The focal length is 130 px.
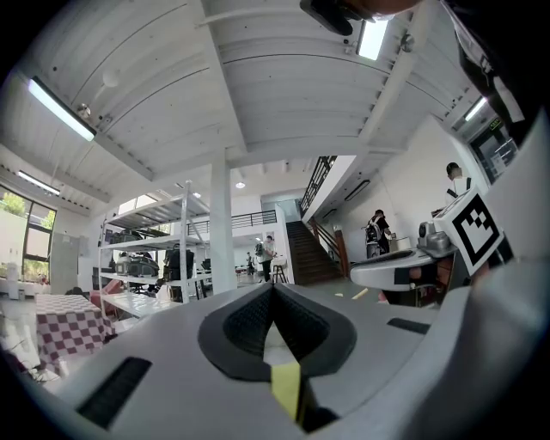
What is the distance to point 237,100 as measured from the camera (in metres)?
1.178

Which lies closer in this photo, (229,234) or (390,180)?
(229,234)

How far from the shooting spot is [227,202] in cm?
169.7

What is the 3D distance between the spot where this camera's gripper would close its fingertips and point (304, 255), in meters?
4.197

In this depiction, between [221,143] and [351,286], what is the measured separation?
354.8 cm

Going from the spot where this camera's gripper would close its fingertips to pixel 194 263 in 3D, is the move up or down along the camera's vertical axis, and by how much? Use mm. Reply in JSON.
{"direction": "down", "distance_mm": 389}

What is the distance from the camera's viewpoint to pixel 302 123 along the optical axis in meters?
1.600

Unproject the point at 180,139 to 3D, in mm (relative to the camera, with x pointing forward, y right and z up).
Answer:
(1477, -1358, 1179)

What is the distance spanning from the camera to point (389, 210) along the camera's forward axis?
2.690 meters

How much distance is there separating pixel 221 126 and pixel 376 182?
387.2 cm

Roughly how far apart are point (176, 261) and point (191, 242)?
0.461 meters

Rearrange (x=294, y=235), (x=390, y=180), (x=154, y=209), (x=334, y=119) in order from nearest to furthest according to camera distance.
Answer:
(x=154, y=209) → (x=334, y=119) → (x=390, y=180) → (x=294, y=235)

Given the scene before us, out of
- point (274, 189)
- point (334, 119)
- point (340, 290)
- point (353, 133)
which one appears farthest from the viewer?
point (274, 189)

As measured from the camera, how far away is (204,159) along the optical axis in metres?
1.822

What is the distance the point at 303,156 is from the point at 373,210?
9.530 feet

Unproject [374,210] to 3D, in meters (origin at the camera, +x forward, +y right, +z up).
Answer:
(3.248, 2.980, 0.266)

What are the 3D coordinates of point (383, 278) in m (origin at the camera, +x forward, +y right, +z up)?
(0.107, 0.118, -0.062)

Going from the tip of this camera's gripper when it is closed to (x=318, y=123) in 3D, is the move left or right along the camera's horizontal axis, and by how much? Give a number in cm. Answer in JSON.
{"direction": "right", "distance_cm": 66.8}

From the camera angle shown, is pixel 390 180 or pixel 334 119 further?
pixel 390 180

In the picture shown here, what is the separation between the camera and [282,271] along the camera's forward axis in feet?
10.993

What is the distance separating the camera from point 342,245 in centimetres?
331.8

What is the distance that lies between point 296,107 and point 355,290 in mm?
3096

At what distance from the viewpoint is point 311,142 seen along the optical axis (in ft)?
6.043

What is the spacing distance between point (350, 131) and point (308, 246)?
3.477 m

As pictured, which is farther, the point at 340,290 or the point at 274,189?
the point at 274,189

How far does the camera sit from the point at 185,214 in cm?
108.8

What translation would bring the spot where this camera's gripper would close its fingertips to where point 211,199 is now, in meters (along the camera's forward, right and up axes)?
(1.497, -0.813, 0.320)
